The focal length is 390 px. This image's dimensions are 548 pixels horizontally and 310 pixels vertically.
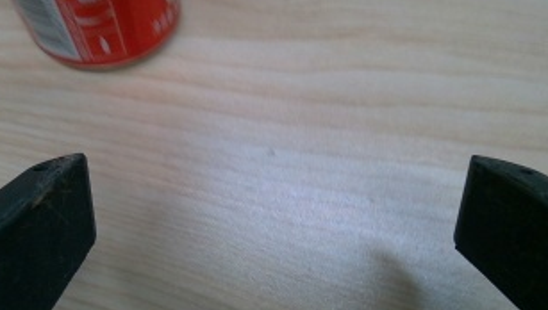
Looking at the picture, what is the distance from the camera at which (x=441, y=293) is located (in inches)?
4.35

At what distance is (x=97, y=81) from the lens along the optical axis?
131mm

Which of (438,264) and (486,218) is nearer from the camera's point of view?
(486,218)

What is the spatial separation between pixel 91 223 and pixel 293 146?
0.07 m

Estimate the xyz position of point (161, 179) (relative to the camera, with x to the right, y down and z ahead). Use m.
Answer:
(-0.035, 0.007, 0.116)

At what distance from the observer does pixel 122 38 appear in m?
0.12

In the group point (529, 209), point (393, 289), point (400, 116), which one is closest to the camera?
point (529, 209)

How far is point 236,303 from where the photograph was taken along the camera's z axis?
4.02 inches

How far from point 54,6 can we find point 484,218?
0.12m

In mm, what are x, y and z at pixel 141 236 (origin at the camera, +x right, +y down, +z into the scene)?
(-38, 23, 107)

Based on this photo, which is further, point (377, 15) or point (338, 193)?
point (377, 15)

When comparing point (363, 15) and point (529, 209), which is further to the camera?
point (363, 15)

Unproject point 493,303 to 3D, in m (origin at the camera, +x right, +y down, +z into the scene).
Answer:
(0.059, 0.041, 0.111)

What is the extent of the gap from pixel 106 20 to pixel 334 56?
8.2cm

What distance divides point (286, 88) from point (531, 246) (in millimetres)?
87

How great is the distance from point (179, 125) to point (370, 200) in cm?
6.5

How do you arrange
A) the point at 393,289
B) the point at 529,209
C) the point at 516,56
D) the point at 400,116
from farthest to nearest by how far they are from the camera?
the point at 516,56 → the point at 400,116 → the point at 393,289 → the point at 529,209

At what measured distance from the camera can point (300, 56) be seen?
147 millimetres

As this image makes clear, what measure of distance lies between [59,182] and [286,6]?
0.12 m

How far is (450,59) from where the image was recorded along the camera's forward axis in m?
0.15

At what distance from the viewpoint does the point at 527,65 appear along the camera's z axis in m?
0.16

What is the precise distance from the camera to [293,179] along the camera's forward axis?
0.399 ft

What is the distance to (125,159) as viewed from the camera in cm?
11.8
